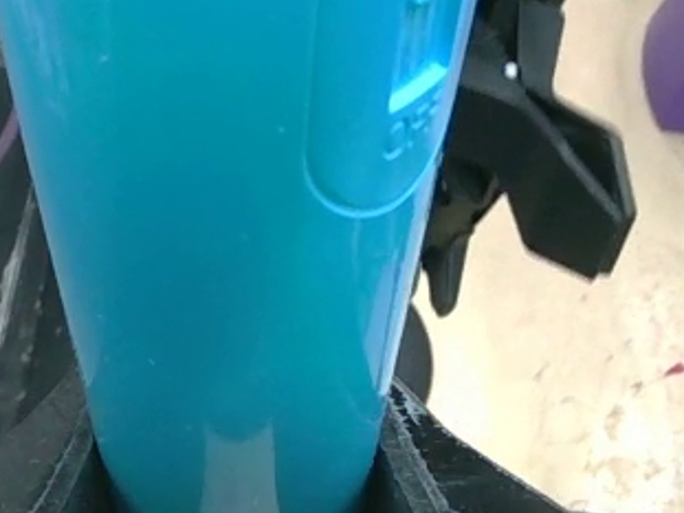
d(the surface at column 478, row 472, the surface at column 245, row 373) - 3.4 cm.
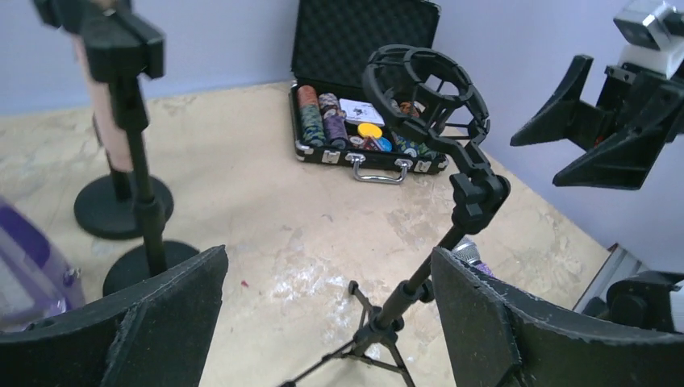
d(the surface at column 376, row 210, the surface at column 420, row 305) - 17.2 cm.
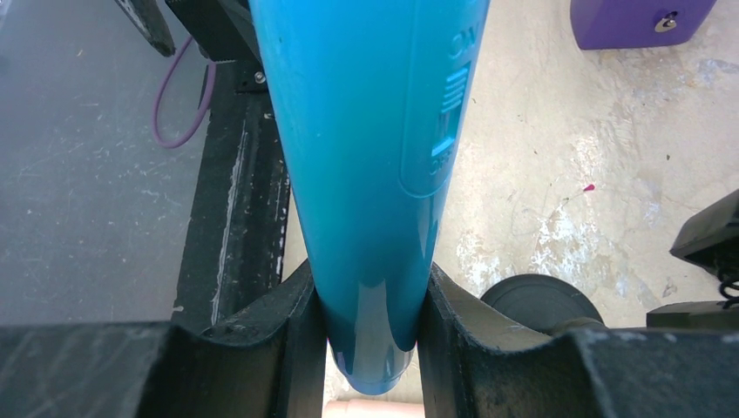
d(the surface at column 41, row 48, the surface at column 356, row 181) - 72.8 cm.
